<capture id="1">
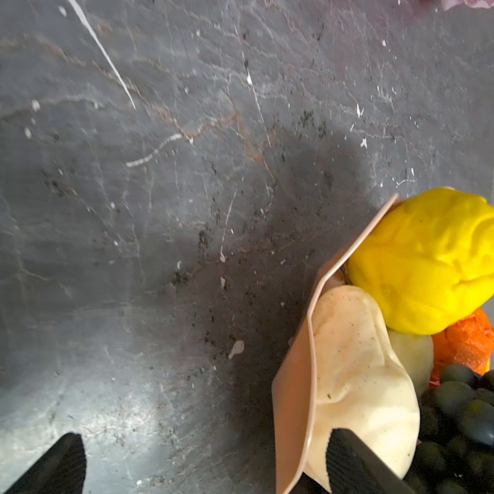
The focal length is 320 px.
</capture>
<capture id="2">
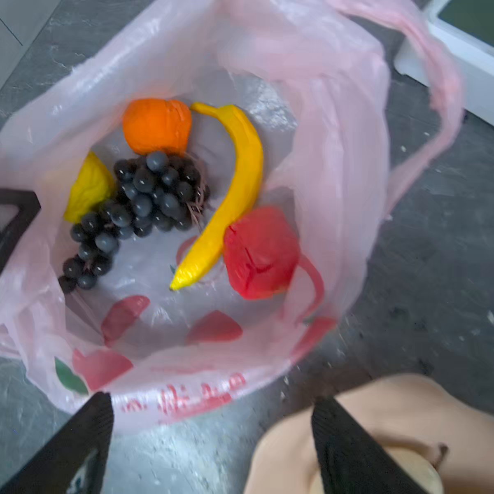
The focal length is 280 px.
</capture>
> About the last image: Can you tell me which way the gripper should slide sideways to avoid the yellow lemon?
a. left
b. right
b. right
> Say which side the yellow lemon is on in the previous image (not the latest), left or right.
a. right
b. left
a. right
